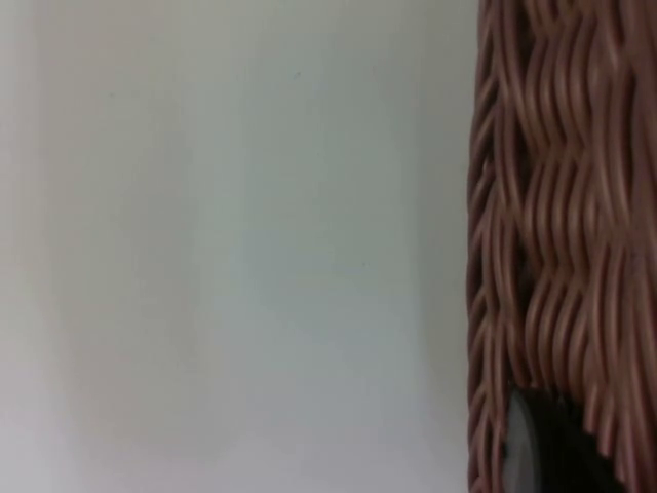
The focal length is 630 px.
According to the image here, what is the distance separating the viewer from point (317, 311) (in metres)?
0.298

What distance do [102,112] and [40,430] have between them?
0.425 feet

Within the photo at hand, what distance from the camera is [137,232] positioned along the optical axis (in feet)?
0.868

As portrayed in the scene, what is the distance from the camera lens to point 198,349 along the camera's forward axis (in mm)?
275

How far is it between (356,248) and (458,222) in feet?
0.199

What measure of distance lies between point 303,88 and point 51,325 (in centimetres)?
15.0

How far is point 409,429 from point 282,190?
136mm

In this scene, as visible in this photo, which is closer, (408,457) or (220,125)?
(220,125)

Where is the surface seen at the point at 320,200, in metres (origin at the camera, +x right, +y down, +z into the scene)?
(-0.006, -0.027, 0.298)

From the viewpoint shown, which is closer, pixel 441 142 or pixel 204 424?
pixel 204 424

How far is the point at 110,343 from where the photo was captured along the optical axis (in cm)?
26.1

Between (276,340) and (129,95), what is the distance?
0.405 ft

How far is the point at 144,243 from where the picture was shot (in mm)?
266

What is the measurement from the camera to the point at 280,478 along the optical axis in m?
0.291

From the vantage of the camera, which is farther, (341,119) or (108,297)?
(341,119)

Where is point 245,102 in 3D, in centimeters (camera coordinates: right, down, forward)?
(-3.9, -7.0, 28.3)

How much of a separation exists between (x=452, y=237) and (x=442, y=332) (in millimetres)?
49

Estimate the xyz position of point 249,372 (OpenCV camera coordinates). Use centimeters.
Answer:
(-3.7, 5.2, 28.5)

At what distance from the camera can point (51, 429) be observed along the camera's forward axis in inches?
9.94

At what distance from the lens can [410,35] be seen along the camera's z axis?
318 mm

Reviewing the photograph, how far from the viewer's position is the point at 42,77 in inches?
9.81
